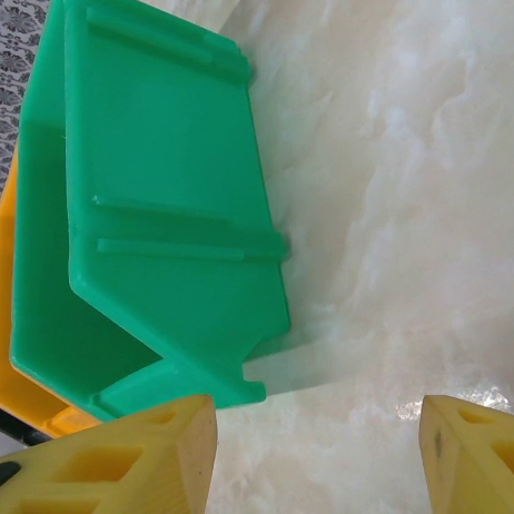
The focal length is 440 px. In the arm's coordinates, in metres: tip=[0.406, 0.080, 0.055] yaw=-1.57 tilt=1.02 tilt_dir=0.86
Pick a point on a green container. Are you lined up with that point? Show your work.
Green container: pixel (149, 203)
Spot straight below the gripper: (440, 392)
Error right in the picture ≈ -0.063 m
Error up in the picture ≈ 0.057 m
Picture right, in the arm's axes = (cos(yaw), sin(yaw)) = (cos(-1.57), sin(-1.57)) = (0.001, -1.000)
Picture up, in the arm's axes = (-sin(yaw), cos(yaw)) = (1.000, 0.001)
Move = error right × picture right + error up × picture up = -0.063 × (0.001, -1.000) + 0.057 × (1.000, 0.001) = (0.057, 0.063) m
New position = tip + move = (0.406, 0.080) + (0.057, 0.063) = (0.463, 0.143) m
Length of the move = √(0.057² + 0.063²) = 0.085 m
Lined up (within 0.02 m)? 0.085 ≥ 0.02, so no
